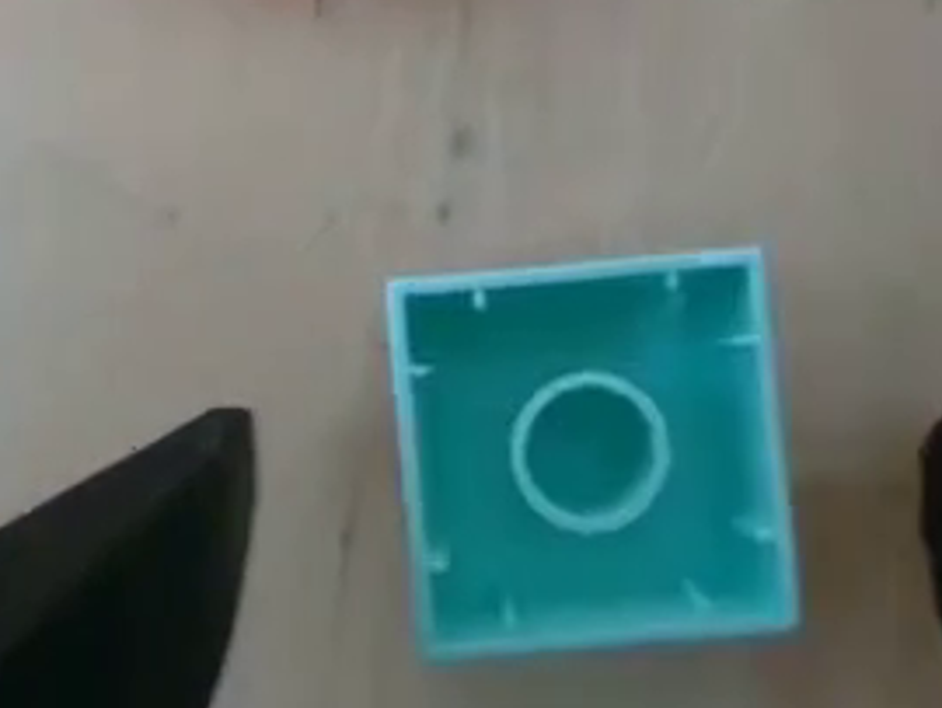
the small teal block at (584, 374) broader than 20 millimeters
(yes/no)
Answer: Yes
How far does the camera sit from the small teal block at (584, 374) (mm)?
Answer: Approximately 95 millimeters.
